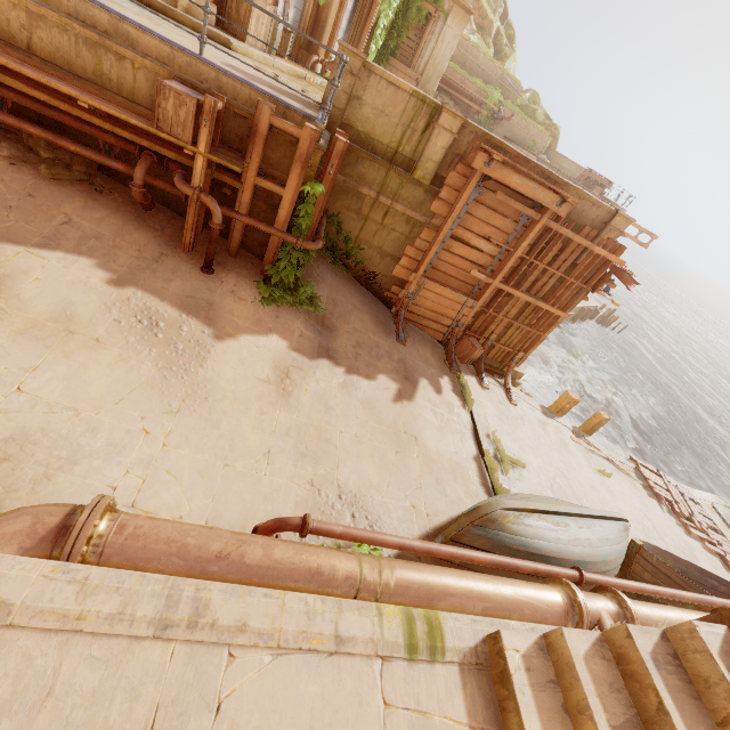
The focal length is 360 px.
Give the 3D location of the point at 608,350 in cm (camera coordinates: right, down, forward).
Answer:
(2198, -129, 3294)

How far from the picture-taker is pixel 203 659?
2.27 m

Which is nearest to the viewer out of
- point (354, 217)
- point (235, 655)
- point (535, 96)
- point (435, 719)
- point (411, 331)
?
point (235, 655)

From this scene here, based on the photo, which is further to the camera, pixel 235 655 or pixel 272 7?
pixel 272 7

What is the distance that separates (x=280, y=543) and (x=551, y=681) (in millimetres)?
2558

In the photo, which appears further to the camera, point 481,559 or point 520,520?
point 520,520

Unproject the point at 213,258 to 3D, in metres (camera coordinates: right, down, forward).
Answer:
(-2.82, -1.99, 6.80)

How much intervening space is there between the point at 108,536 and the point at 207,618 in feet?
4.39

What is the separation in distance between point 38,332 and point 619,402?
2851cm

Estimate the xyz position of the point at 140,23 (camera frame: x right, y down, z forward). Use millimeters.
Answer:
(-3581, -5458, 5832)

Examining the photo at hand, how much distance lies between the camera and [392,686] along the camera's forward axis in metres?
2.60

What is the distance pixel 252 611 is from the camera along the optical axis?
99.3 inches

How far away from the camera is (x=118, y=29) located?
5.48m

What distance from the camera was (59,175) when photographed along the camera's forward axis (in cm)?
611

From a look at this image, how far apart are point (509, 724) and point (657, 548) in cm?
945

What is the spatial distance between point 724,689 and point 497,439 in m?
6.27

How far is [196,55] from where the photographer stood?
5.72m

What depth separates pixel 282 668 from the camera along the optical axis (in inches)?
94.6

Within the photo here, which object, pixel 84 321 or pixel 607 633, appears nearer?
pixel 607 633

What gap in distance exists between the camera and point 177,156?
6.20 m

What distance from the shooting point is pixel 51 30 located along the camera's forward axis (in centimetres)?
540

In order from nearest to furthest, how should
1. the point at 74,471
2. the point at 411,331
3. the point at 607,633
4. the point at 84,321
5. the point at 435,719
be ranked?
the point at 435,719 < the point at 607,633 < the point at 74,471 < the point at 84,321 < the point at 411,331

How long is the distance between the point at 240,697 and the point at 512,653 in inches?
81.9
